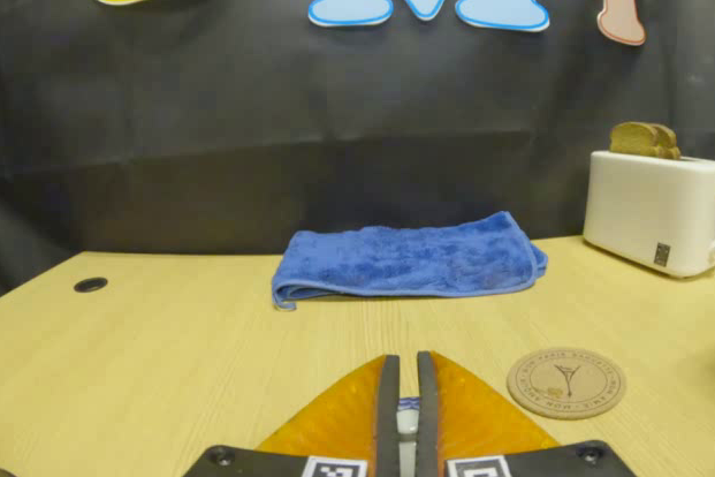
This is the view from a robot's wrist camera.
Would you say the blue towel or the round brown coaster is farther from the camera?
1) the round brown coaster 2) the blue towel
2
